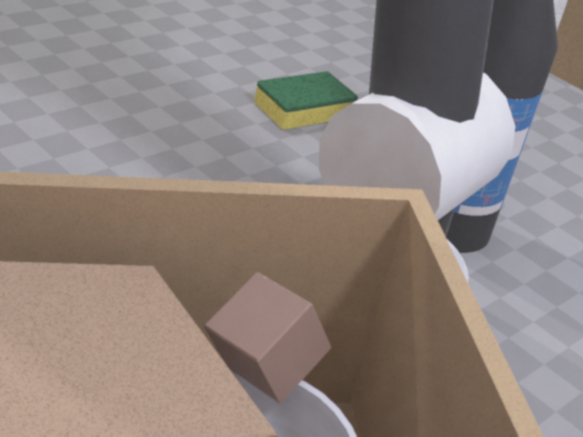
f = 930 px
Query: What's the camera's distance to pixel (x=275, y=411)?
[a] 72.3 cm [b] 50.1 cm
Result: b
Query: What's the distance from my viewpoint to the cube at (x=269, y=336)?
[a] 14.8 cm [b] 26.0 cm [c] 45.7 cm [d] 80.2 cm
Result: c
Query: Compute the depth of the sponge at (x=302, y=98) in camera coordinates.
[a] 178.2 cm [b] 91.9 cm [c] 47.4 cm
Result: b
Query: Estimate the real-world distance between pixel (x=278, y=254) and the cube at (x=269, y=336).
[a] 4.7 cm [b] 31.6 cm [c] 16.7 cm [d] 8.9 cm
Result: d
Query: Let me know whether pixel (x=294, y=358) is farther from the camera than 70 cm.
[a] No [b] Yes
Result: a
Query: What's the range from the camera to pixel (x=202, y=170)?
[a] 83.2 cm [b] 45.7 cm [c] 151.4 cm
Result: a
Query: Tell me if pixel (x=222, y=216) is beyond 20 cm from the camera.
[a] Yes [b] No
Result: a
